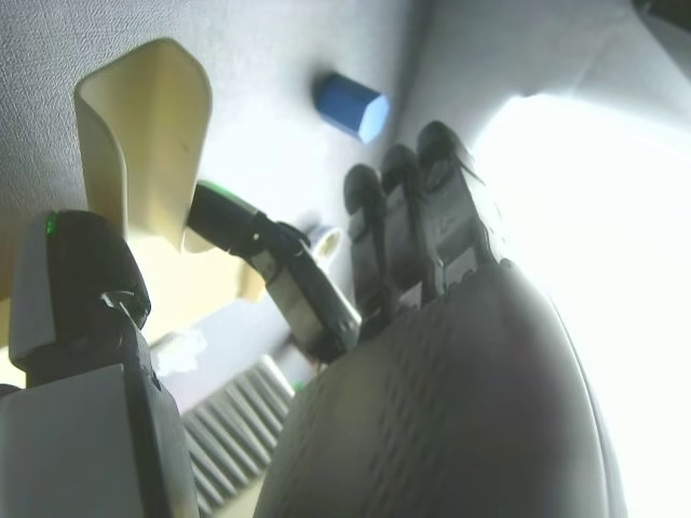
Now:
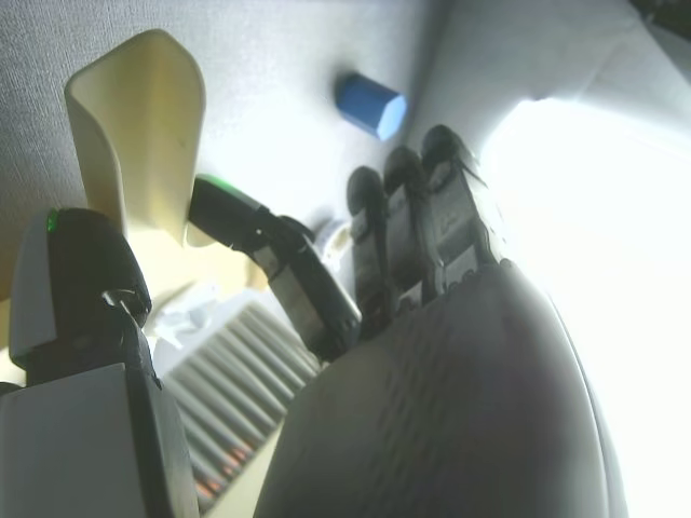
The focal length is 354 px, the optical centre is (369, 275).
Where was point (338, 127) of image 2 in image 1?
[319, 131]
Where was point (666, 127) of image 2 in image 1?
[663, 123]
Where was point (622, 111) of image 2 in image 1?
[616, 107]
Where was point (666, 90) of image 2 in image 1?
[663, 84]
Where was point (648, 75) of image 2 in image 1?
[643, 68]
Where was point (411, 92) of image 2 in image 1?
[395, 91]
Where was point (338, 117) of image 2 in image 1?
[318, 119]
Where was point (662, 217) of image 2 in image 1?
[660, 217]
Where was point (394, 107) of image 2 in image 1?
[376, 108]
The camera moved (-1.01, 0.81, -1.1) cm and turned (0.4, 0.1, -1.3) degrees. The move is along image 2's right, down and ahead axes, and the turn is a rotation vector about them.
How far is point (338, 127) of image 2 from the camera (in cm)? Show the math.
Match in image 1: (319, 131)
Lens distortion: small
With the camera's turn undone = (319, 131) rotated by (-0.4, -0.1, 1.3) degrees = (322, 133)
Disparity in x = 322 - 338 = -16 px
Pixels from centre = 322 - 369 = -47 px
Depth = (focal length × move right - pixels from centre × move ahead) / disparity = (354 × (-1.01) - (-47) × (-1.1)) / (-16) = (-357.54 - 51.7) / (-16) = -409.24 / (-16) = 25.6 cm
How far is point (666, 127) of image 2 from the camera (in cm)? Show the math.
Match in image 1: (663, 123)
Lens distortion: small
With the camera's turn undone = (663, 123) rotated by (-0.4, -0.1, 1.3) degrees = (664, 133)
Disparity in y = 133 - 127 = 6 px, too small to triangulate
Estimated depth ≈ 23.4 cm
